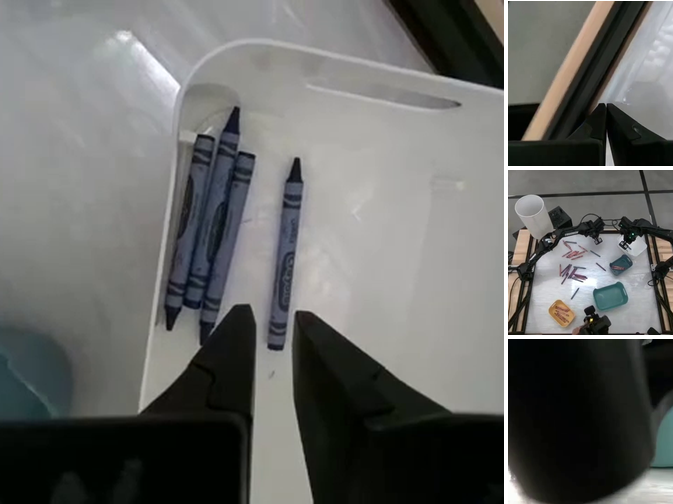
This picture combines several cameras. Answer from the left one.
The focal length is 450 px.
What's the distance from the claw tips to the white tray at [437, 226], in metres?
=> Approx. 0.144 m.
